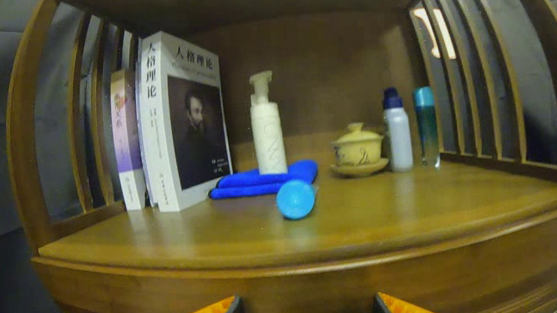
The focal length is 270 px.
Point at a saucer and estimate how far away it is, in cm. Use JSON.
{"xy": [351, 170], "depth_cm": 37.6}
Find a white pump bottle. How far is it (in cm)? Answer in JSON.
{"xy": [261, 109], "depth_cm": 38.0}
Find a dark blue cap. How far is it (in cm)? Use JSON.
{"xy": [392, 99], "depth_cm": 36.7}
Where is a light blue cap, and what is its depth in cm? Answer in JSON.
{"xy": [295, 199], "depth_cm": 22.3}
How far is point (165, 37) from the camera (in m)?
0.277
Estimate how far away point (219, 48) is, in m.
0.462
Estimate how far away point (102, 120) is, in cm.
30.0
